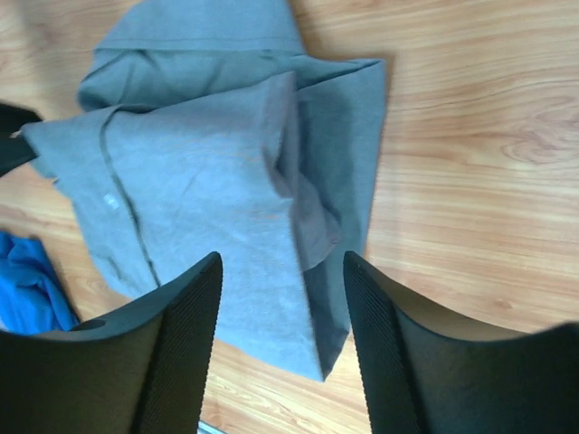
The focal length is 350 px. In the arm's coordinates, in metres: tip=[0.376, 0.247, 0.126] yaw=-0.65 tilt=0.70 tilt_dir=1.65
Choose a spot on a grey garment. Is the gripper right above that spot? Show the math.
Grey garment: at (220, 139)
Where the gripper would land: (359, 198)
Gap right in the image ≈ -0.058 m
Gap up in the image ≈ 0.044 m
Image right, in the arm's axes = (cos(yaw), sin(yaw)) = (cos(-0.65), sin(-0.65)) = (0.796, -0.605)
Image up, in the arm's axes = (-sin(yaw), cos(yaw)) = (0.605, 0.796)
Move = gap right × image right + gap up × image up = -0.058 × (0.796, -0.605) + 0.044 × (0.605, 0.796) = (-0.020, 0.070) m
New position = tip + move = (0.376, 0.247) + (-0.020, 0.070) = (0.356, 0.317) m
Length of the move = √((-0.020)² + 0.070²) = 0.073 m
Lined up (within 0.02 m)? 0.073 ≥ 0.02, so no
